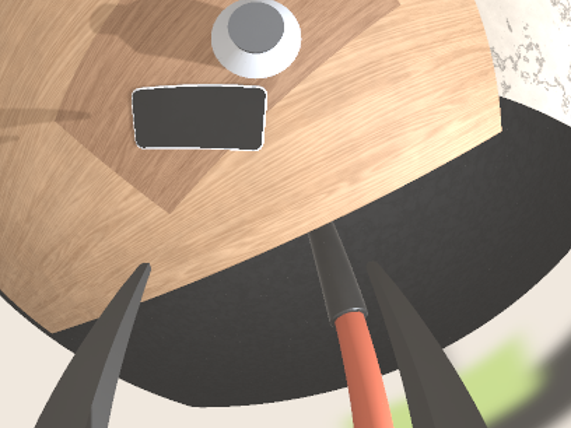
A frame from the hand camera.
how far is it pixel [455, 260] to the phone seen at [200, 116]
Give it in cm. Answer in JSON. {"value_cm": 209.2}
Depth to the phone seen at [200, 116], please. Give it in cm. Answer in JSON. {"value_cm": 24.4}
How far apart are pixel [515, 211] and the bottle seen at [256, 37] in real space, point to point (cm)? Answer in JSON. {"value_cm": 242.1}
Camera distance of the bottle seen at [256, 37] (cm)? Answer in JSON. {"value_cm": 10.3}
